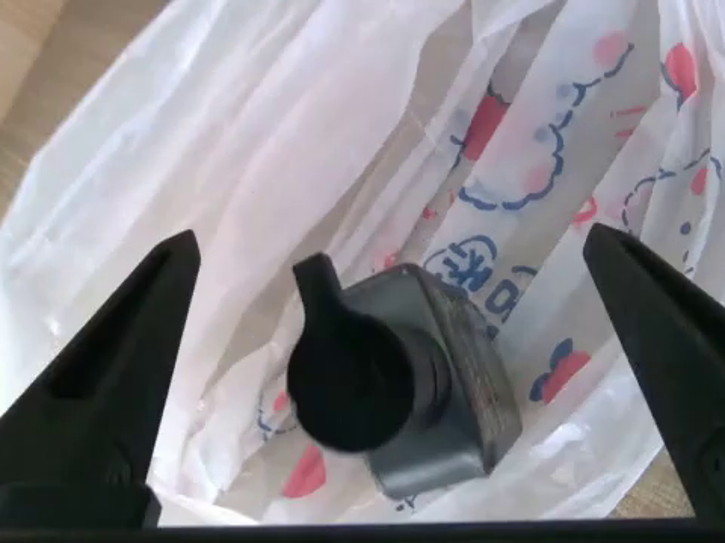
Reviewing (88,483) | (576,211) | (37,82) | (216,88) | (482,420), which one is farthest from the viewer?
(37,82)

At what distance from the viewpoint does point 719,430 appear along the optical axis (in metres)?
0.076

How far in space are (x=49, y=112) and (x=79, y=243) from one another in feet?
1.124

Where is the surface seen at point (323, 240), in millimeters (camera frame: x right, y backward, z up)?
(-20, -261, 17)

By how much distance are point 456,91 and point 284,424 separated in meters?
0.189

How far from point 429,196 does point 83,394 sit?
198mm

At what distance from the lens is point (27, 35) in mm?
440

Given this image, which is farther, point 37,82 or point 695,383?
point 37,82

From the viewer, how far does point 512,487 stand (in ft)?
0.556

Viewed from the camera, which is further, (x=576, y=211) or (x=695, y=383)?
(x=576, y=211)

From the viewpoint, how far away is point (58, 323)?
0.174m

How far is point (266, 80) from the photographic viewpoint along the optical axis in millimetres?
191

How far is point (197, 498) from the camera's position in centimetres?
23.1

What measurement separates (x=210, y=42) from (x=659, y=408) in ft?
0.540

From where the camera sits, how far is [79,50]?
16.89 inches

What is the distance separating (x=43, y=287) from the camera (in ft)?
0.527

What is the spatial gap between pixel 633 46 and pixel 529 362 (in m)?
0.148

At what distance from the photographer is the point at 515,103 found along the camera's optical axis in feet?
0.791

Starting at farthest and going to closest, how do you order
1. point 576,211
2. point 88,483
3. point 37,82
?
point 37,82
point 576,211
point 88,483

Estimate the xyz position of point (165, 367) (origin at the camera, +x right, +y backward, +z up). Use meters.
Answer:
(-0.039, -0.096, -0.019)

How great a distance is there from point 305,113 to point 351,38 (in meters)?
0.037

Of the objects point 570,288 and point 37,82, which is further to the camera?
point 37,82

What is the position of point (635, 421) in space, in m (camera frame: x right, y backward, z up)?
(0.086, -0.157, -0.047)
